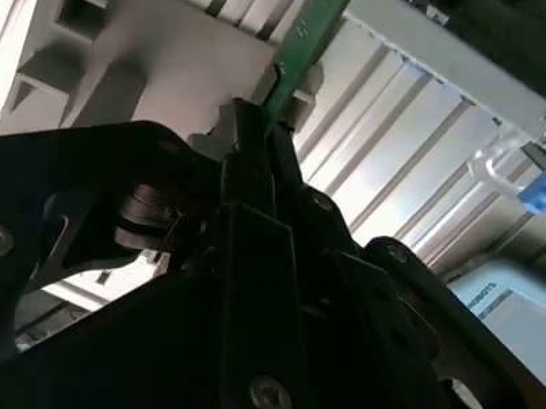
**Question:** Less than 500 millimetres between the lens and pixel (44, 77)? Answer yes or no.
**Answer:** Yes

**Question:** Is pixel (384, 99) nearer the camera than pixel (68, 289), or is it the reverse?
**Answer:** pixel (384, 99)

**Question:** Find the depth of pixel (469, 146). Give it in mm.
**Answer:** 437

**Question:** Checking: how far is pixel (503, 298) from my camera right now? Give it in mm.
**Answer:** 484

**Question:** From this vantage point, how far off is pixel (449, 178)? Give it in mm.
**Answer:** 452

